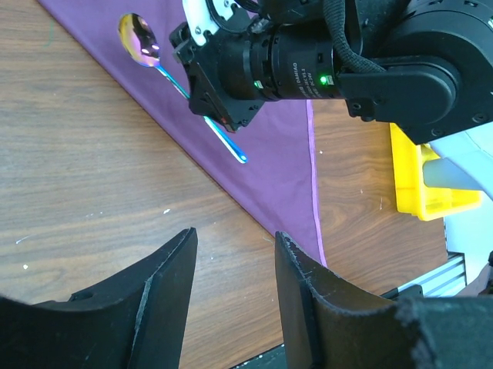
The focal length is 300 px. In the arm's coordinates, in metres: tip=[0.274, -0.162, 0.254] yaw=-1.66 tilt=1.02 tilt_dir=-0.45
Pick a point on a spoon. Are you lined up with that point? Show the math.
Spoon: pixel (137, 38)
Where the gripper would land if lowered vertically: (142, 221)
Error right in the picture ≈ -0.024 m
Error up in the picture ≈ 0.185 m
Picture right, in the arm's axes = (cos(yaw), sin(yaw)) = (cos(-1.66), sin(-1.66)) = (-0.089, -0.996)
Picture up, in the arm's axes = (-sin(yaw), cos(yaw)) = (0.996, -0.089)
Move = error right × picture right + error up × picture up = -0.024 × (-0.089, -0.996) + 0.185 × (0.996, -0.089) = (0.186, 0.007) m
Target = tip + move = (0.274, -0.162) + (0.186, 0.007) = (0.460, -0.155) m
Distance to move = √(0.186² + 0.007²) = 0.186 m
Lined up (within 0.02 m)? 0.186 ≥ 0.02, so no
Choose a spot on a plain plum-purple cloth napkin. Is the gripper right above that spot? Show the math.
Plain plum-purple cloth napkin: pixel (274, 187)
Where the gripper would land if lowered vertically: (142, 221)
Error right in the picture ≈ 0.191 m
Error up in the picture ≈ 0.047 m
Picture right, in the arm's axes = (cos(yaw), sin(yaw)) = (cos(-1.66), sin(-1.66)) = (-0.089, -0.996)
Picture up, in the arm's axes = (-sin(yaw), cos(yaw)) = (0.996, -0.089)
Move = error right × picture right + error up × picture up = 0.191 × (-0.089, -0.996) + 0.047 × (0.996, -0.089) = (0.030, -0.194) m
Target = tip + move = (0.274, -0.162) + (0.030, -0.194) = (0.304, -0.356) m
Distance to move = √(0.030² + (-0.194)²) = 0.196 m
Lined up (within 0.02 m)? 0.196 ≥ 0.02, so no
